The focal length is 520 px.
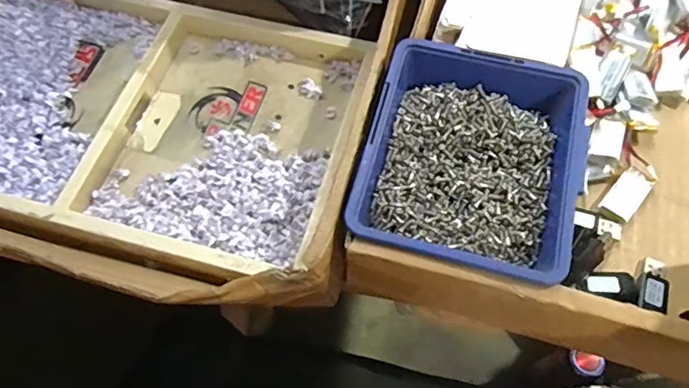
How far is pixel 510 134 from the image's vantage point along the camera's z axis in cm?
33.0

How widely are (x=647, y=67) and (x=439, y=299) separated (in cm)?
24.2

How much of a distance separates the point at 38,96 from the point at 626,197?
0.42 m

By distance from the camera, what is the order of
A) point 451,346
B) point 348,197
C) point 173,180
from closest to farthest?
point 348,197
point 173,180
point 451,346

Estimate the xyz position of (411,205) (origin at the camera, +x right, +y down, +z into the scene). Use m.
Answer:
(0.040, 0.007, 0.313)

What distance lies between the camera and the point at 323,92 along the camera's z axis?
1.287 ft

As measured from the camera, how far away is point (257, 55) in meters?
0.41

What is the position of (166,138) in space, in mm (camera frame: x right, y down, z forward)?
(-128, -40, 376)

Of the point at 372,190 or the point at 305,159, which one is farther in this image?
the point at 305,159

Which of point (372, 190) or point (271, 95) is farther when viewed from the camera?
point (271, 95)

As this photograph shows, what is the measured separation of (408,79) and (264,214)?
0.13m

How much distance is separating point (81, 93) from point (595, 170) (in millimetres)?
377

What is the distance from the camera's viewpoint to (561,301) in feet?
0.89

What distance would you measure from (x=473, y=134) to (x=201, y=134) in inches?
7.50

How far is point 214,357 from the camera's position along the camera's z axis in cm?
83.4

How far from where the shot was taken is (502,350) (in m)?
1.00

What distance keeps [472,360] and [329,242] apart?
81.7cm

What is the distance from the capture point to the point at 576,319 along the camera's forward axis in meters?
0.27

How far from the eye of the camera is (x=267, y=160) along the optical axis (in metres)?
0.36

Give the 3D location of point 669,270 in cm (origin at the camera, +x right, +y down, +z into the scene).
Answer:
(20.5, 4.8, 32.7)

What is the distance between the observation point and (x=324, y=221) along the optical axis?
294 mm

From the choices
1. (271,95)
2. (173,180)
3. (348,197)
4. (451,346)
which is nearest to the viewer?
(348,197)
